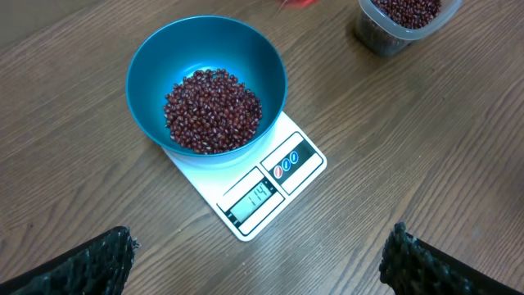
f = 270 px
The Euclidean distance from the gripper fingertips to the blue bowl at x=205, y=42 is 293 mm.
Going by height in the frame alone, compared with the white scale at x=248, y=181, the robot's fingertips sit lower.
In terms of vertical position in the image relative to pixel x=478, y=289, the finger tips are further up.
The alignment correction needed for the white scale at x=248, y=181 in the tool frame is 18 mm to the left and 109 mm down.
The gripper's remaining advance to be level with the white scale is 207 mm.
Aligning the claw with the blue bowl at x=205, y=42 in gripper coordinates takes 72 mm to the left and 46 mm up.
